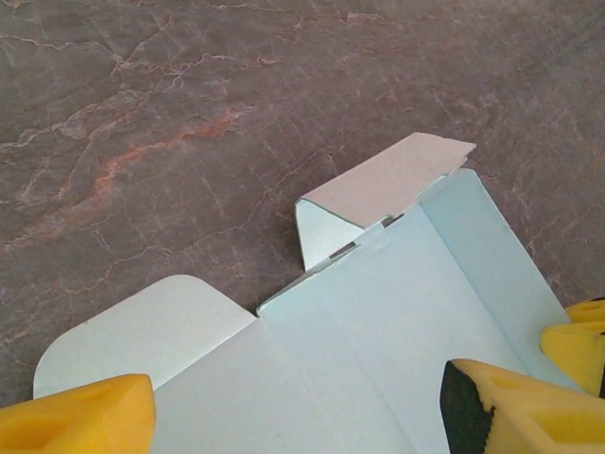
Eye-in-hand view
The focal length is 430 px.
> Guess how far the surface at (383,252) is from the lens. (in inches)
10.1 inches
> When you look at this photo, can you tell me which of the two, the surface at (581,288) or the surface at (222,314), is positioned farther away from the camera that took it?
the surface at (581,288)
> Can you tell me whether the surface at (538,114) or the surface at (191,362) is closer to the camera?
the surface at (191,362)
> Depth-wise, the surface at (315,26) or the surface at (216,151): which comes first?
the surface at (216,151)
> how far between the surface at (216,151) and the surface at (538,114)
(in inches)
12.6 inches
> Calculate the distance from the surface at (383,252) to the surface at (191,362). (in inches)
5.0 inches
